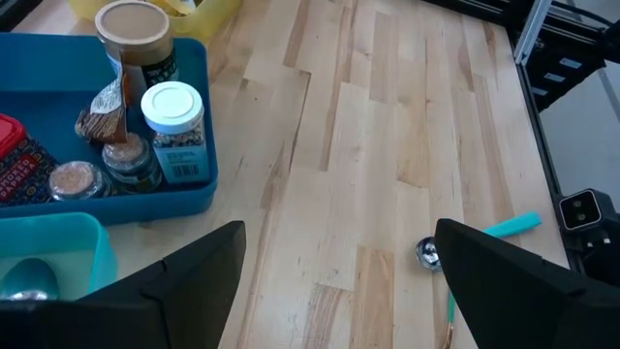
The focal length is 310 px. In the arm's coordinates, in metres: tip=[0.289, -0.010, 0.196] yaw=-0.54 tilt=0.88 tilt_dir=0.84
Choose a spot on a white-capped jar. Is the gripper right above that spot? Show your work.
White-capped jar: pixel (174, 133)
Where the gripper would land: (275, 306)
Error right in the picture ≈ -0.096 m
Error up in the picture ≈ 0.114 m
Picture right, in the arm's axes = (cos(yaw), sin(yaw)) = (cos(-0.54), sin(-0.54)) = (0.858, -0.514)
Picture up, in the arm's axes = (-sin(yaw), cos(yaw)) = (0.514, 0.858)
Move = error right · picture right + error up · picture up = -0.096 · (0.858, -0.514) + 0.114 · (0.514, 0.858) = (-0.024, 0.147) m
Goal = tip + move = (0.289, -0.010) + (-0.024, 0.147) = (0.265, 0.137) m
Distance to move = √((-0.024)² + 0.147²) = 0.149 m
Lined up (within 0.02 m)? 0.149 ≥ 0.02, so no
